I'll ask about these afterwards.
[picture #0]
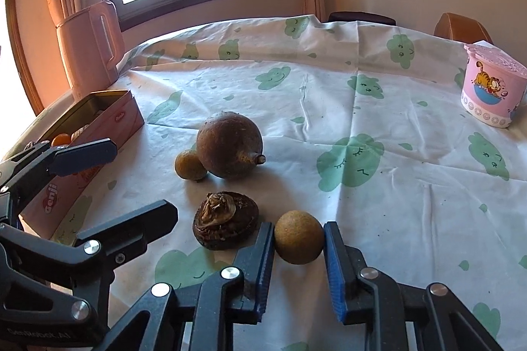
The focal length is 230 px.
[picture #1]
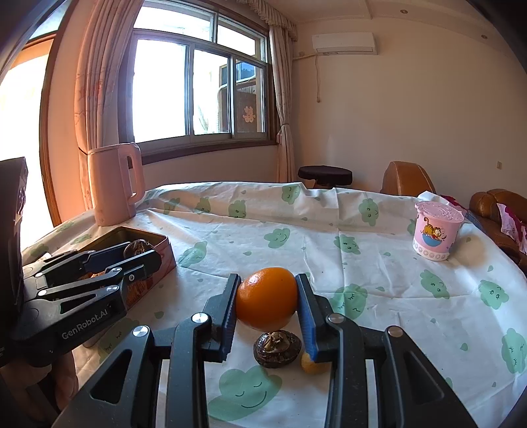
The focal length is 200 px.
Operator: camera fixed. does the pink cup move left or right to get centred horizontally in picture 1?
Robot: Left.
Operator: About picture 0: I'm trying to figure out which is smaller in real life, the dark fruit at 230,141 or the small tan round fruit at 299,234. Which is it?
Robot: The small tan round fruit.
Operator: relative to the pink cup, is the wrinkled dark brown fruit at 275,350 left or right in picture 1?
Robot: Left.
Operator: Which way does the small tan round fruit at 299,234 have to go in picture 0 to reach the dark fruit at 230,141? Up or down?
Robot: Up.
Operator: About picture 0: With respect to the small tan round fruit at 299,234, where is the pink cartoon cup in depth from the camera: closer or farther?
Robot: Farther.
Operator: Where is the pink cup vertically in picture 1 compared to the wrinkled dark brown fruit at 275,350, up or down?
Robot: Up.
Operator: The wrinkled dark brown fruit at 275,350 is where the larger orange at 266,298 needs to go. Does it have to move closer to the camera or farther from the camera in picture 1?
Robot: Farther.
